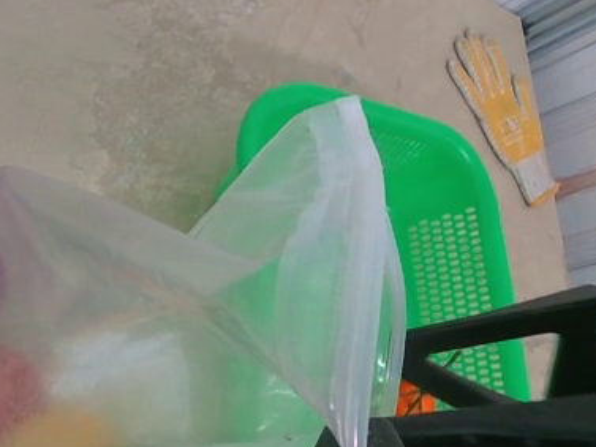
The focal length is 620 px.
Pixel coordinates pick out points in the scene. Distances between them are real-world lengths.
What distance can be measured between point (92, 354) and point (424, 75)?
49.8 cm

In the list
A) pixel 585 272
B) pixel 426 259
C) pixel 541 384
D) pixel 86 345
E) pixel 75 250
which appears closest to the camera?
pixel 86 345

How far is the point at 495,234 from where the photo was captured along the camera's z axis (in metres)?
0.53

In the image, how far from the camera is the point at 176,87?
1.575ft

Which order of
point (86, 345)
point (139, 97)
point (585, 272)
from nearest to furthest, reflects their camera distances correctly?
1. point (86, 345)
2. point (139, 97)
3. point (585, 272)

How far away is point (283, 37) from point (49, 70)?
0.22 metres

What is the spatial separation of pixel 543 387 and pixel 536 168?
0.921 feet

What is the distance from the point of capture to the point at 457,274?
544 millimetres

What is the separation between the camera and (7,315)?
33.5 centimetres

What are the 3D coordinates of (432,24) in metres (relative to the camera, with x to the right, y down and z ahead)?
(0.161, -0.237, 0.726)

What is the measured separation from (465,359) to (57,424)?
1.106 feet

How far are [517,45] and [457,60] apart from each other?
18.5 cm

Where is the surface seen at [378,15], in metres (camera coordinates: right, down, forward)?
(0.088, -0.225, 0.664)

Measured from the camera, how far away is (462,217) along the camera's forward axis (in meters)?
0.55

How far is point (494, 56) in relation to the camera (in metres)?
0.79

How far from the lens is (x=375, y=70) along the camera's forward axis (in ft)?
2.09

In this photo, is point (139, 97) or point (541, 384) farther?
point (541, 384)

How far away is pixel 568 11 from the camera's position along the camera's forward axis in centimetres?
86.9

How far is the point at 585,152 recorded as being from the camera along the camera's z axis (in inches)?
33.34

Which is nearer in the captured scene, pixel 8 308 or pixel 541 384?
pixel 8 308

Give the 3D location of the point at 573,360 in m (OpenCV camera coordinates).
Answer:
(0.097, 0.048, 0.208)

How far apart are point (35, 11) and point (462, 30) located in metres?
0.53
